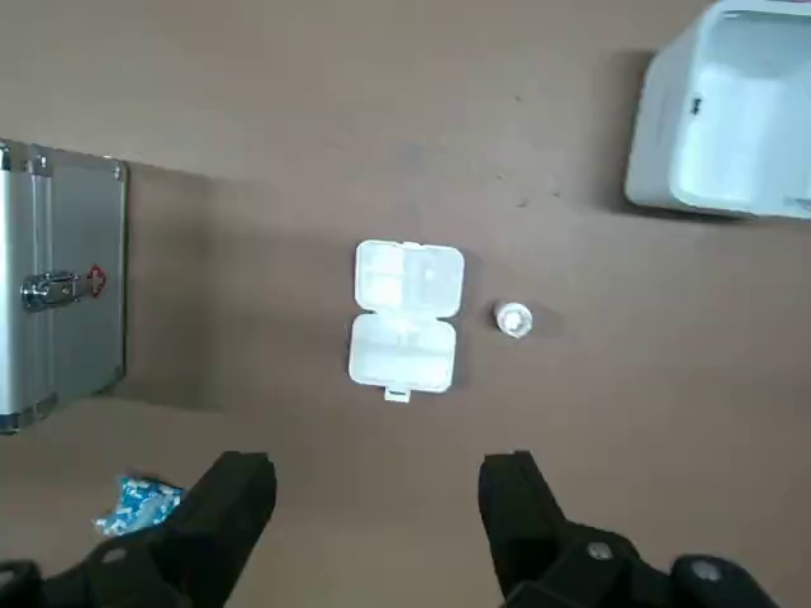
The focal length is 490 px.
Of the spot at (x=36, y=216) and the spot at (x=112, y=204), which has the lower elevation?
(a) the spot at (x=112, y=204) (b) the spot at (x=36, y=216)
a

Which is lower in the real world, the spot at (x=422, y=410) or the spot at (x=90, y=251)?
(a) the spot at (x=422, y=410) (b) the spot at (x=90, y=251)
a

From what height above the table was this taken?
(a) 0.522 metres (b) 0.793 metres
a

